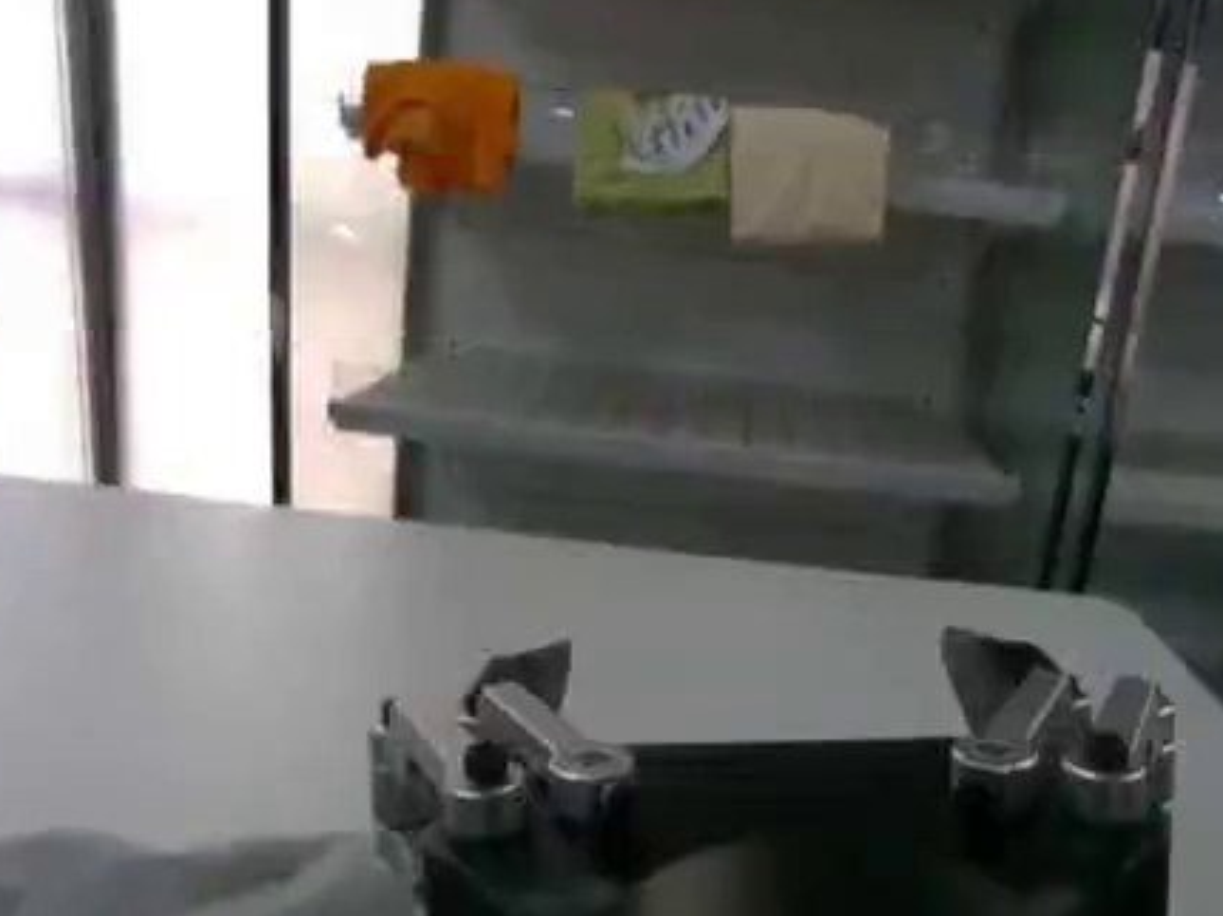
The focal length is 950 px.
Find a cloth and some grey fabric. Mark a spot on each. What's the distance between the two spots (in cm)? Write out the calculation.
Cloth: at (809, 155), depth ≈ 113.5 cm
Grey fabric: at (285, 903), depth ≈ 32.6 cm
Gap across the image ≈ 57.5 cm
Depth gap = 113.5 − 32.6 = 80.9 cm
Straight-line distance = √(gap across the image² + depth gap²) = √(57.5² + 80.9²) = 99.3 cm
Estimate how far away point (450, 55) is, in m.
1.480
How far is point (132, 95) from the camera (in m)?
1.699
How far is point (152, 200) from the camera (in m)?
1.744
